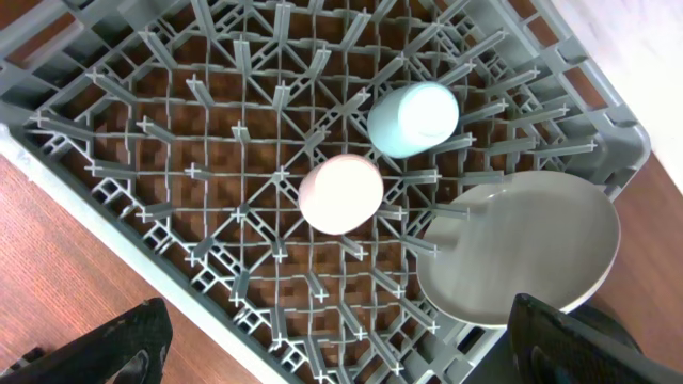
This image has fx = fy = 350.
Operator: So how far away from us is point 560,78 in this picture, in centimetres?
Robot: 40.5 cm.
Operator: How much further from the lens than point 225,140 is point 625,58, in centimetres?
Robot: 9.2 cm.
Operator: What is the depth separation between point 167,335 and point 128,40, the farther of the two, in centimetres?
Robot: 24.6 cm.
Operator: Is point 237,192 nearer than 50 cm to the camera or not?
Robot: Yes.
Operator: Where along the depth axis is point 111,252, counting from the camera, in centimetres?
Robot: 35.7 cm.
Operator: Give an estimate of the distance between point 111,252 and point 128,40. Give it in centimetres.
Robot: 21.6 cm.
